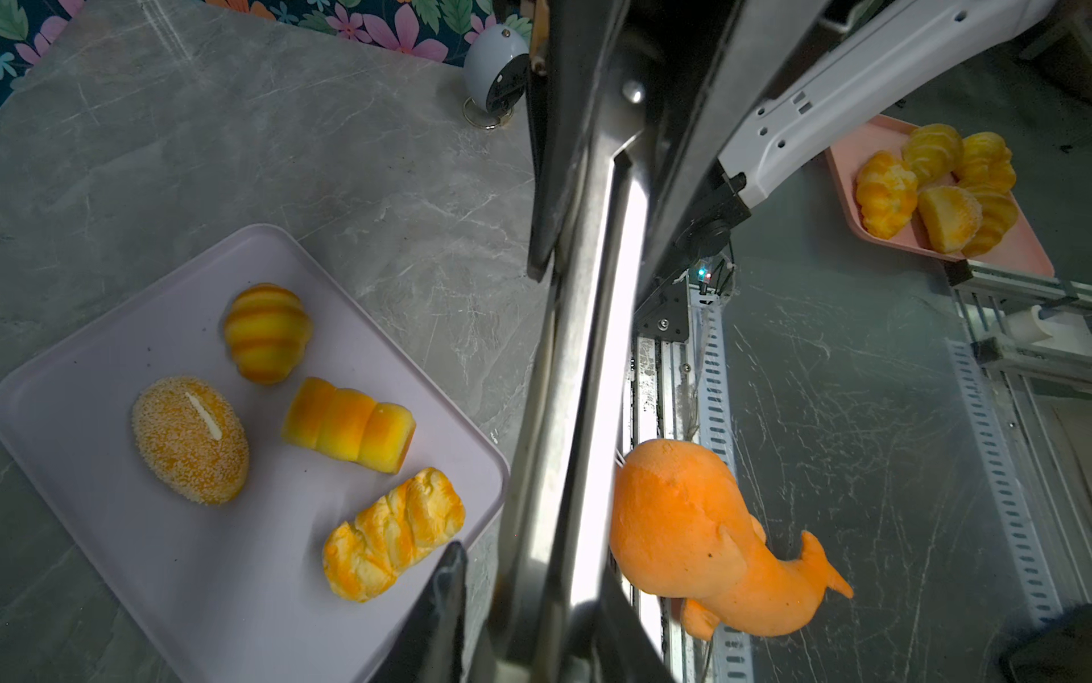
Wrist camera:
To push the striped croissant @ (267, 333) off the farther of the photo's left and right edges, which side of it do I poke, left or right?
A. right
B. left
B
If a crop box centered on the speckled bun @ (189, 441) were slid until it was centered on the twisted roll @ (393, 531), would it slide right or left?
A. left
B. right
B
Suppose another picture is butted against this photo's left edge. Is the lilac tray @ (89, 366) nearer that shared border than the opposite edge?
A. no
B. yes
B
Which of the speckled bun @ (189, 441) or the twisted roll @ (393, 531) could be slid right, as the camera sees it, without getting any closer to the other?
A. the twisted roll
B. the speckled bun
A
